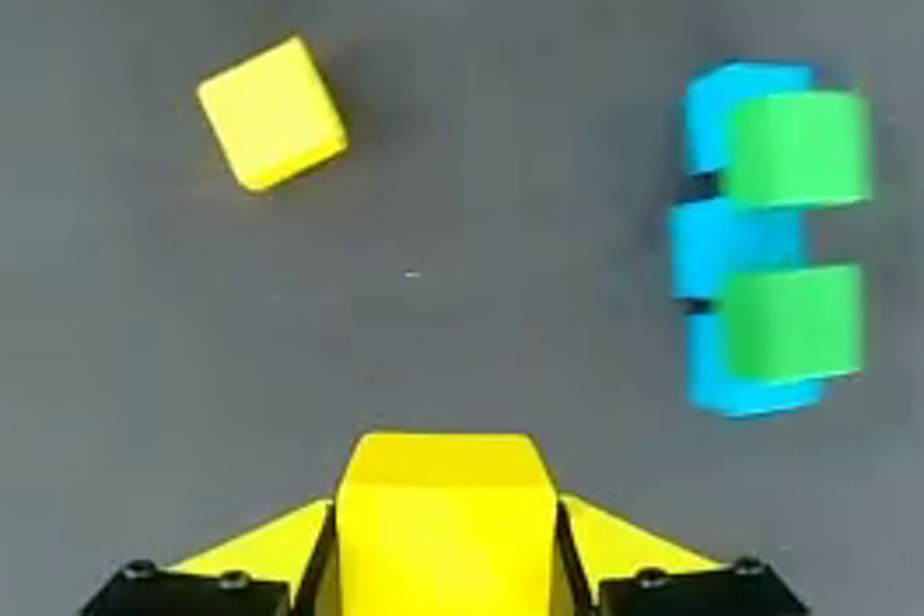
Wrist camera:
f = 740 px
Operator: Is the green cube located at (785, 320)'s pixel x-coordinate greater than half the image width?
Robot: yes
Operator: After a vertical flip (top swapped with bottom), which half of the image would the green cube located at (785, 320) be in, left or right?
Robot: right
